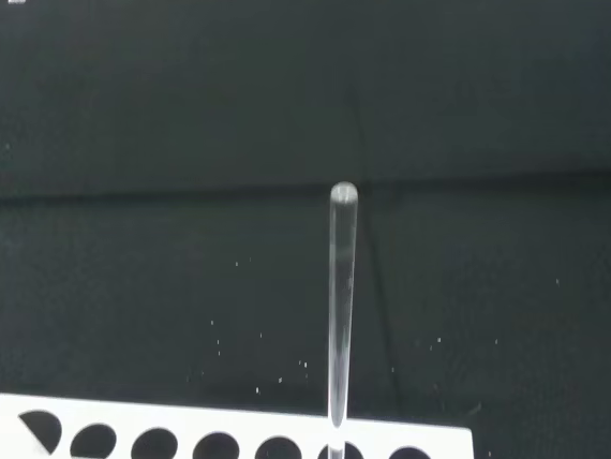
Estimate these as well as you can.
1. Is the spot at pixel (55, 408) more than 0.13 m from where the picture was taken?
yes
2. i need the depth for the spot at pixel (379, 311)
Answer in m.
0.45 m
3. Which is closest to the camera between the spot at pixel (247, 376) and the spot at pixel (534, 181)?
the spot at pixel (247, 376)
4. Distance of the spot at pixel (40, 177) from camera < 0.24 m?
no
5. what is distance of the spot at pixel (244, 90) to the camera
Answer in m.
0.61 m
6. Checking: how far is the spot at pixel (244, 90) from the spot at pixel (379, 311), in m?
0.27 m
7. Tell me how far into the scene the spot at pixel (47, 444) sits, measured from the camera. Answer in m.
0.31 m
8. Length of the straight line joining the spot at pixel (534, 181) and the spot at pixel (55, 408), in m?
0.39 m
